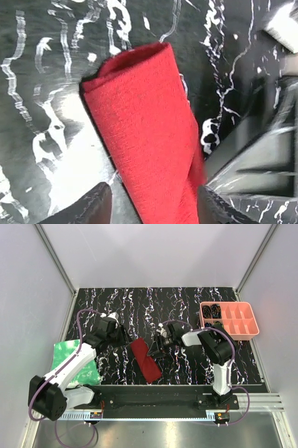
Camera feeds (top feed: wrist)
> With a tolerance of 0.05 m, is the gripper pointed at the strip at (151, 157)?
no
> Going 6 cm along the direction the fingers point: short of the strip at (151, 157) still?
yes
